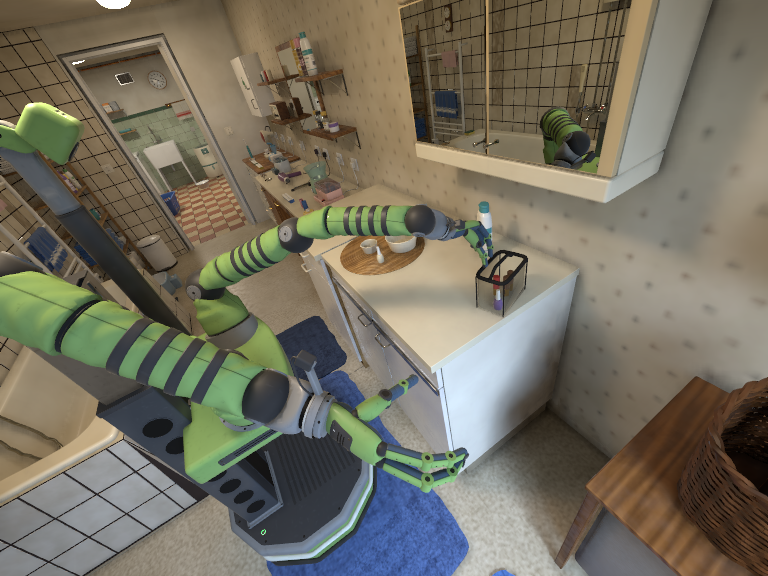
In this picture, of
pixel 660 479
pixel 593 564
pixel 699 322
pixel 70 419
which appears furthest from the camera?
pixel 70 419

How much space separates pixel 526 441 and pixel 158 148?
7.43 meters

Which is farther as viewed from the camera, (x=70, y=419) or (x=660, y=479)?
(x=70, y=419)

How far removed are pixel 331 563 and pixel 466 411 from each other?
0.85 meters

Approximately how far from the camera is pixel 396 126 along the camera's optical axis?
5.182 feet

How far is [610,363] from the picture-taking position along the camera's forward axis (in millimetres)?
1131

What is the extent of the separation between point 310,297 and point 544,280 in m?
2.05

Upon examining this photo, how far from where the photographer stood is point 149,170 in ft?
20.81

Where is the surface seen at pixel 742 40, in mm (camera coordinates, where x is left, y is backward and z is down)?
(-627, -558, -433)

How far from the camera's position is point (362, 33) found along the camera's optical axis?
1466mm

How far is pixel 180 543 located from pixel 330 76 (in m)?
2.43

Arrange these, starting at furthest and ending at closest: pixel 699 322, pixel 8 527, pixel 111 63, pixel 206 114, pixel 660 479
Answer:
pixel 111 63 → pixel 206 114 → pixel 8 527 → pixel 699 322 → pixel 660 479

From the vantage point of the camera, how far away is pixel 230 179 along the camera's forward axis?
3927 mm

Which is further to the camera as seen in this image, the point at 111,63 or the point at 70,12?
the point at 111,63

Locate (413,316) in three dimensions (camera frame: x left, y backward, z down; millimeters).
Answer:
(-96, -1036, 93)

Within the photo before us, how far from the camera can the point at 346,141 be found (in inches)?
85.32

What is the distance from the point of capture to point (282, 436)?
1475mm

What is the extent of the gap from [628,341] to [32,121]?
153.4 centimetres

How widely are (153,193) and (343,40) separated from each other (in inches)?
121.26

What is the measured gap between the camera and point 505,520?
1277 millimetres

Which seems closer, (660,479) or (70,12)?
(660,479)

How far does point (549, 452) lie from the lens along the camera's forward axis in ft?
4.70

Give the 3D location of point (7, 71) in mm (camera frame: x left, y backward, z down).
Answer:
(3180, -2694, -1829)
